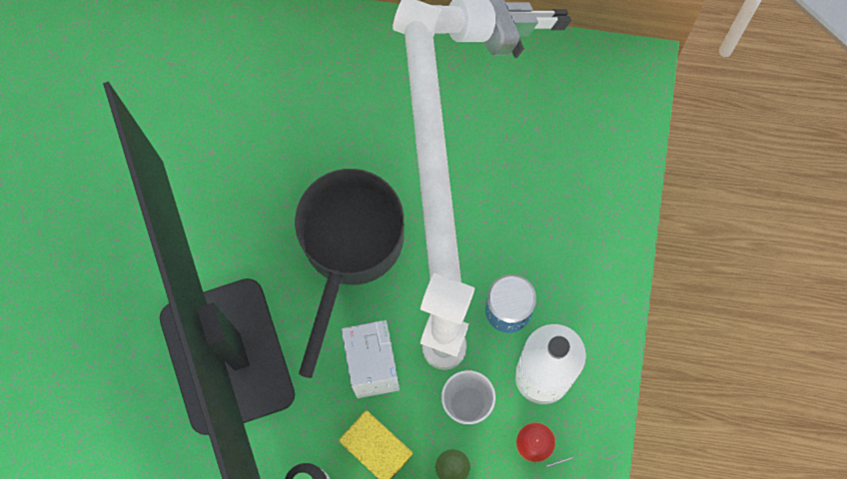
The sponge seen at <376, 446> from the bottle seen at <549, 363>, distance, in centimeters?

36 cm

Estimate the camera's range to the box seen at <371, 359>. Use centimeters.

211 cm

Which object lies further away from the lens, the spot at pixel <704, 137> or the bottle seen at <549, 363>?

the spot at pixel <704, 137>

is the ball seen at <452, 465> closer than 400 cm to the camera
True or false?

true

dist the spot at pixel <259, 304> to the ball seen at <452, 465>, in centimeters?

40 cm

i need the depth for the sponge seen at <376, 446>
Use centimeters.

220 cm

